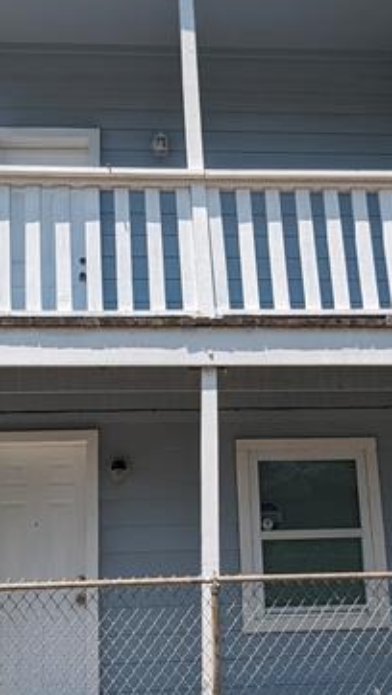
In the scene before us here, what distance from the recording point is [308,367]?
5.02 m

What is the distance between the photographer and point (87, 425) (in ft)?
20.1

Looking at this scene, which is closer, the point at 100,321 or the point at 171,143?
the point at 100,321

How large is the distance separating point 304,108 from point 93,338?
135 inches

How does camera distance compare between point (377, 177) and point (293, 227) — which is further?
point (293, 227)

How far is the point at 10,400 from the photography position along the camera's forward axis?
6007 millimetres

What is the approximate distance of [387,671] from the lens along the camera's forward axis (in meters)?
5.87

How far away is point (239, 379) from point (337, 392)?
116 centimetres

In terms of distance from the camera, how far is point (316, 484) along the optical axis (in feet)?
20.6

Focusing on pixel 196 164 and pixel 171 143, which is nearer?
pixel 196 164

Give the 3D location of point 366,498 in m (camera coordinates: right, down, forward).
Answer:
(1.39, 1.24, 6.28)

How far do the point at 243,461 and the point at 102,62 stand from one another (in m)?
3.68

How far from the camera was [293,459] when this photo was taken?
20.7 ft

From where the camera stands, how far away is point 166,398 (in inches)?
241

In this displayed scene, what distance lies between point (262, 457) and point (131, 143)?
9.60 feet

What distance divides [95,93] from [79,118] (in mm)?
273

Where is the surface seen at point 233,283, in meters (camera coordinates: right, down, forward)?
(0.32, -0.54, 6.56)

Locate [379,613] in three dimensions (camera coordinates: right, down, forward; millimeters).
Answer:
(1433, 2084, 5942)

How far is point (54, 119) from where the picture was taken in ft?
22.0

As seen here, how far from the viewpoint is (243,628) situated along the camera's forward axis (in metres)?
5.83

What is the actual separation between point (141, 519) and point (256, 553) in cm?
95
